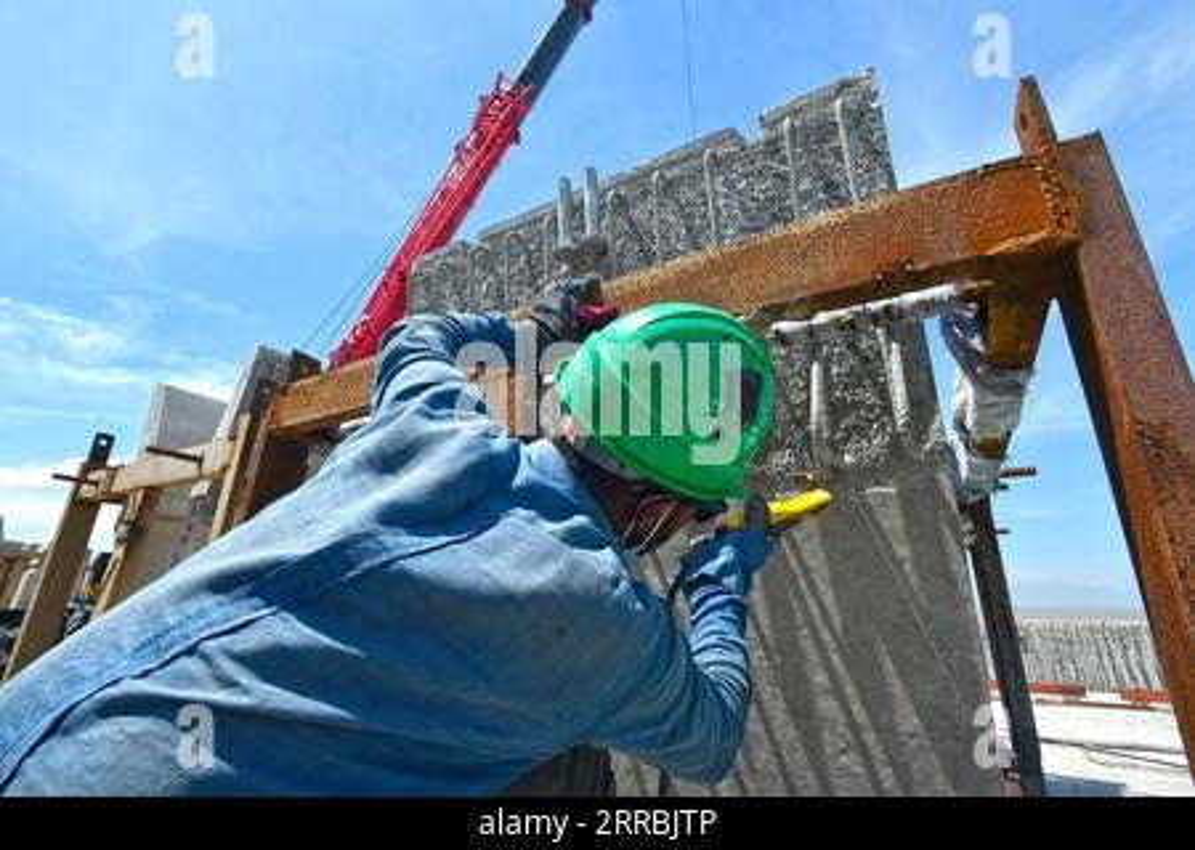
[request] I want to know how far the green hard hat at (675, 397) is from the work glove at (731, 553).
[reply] 30 cm.
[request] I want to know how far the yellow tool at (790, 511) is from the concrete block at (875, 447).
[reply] 57 cm.
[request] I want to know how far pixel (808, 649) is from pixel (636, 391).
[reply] 102 cm.
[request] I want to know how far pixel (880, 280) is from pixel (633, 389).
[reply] 40 cm.
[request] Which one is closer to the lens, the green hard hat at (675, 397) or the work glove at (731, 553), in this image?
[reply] The green hard hat.
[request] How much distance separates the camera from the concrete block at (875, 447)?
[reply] 173 cm.
